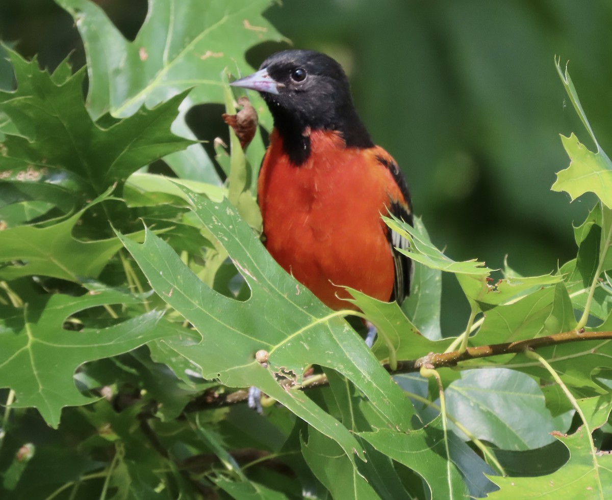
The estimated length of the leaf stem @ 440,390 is 1.7 inches.
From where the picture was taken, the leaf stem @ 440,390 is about 13.8 inches away.
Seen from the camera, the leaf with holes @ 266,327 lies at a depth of 13.3 inches.
